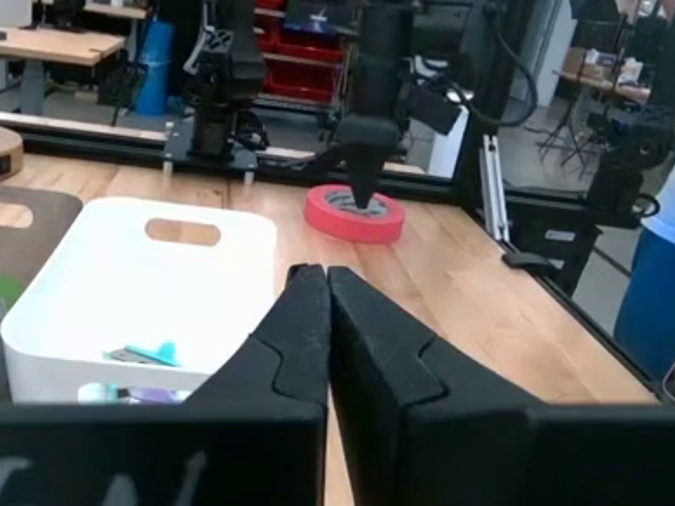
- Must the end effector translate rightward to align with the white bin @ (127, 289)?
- nope
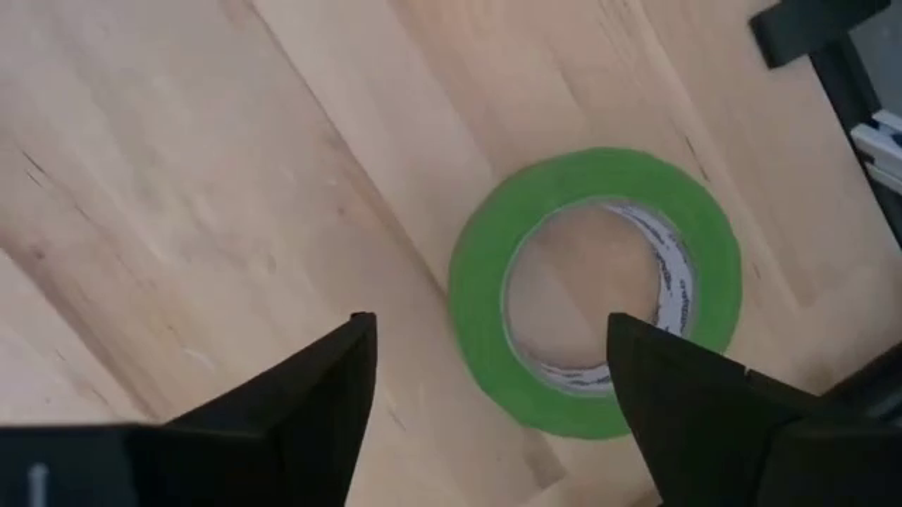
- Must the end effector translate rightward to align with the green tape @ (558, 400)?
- yep
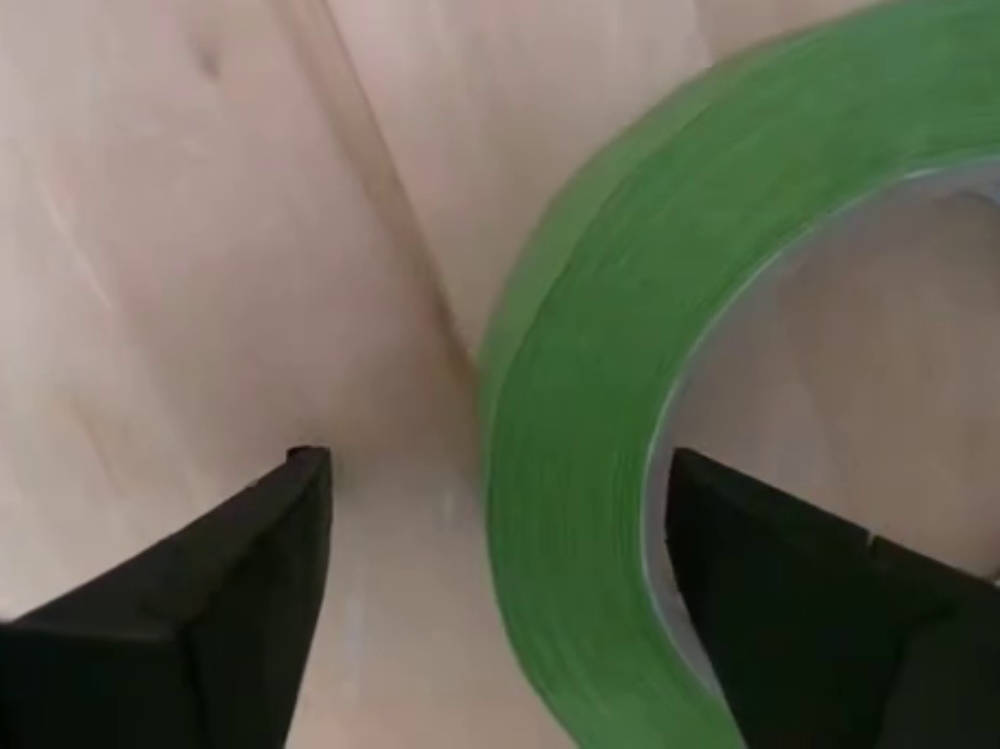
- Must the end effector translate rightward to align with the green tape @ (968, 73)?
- yep
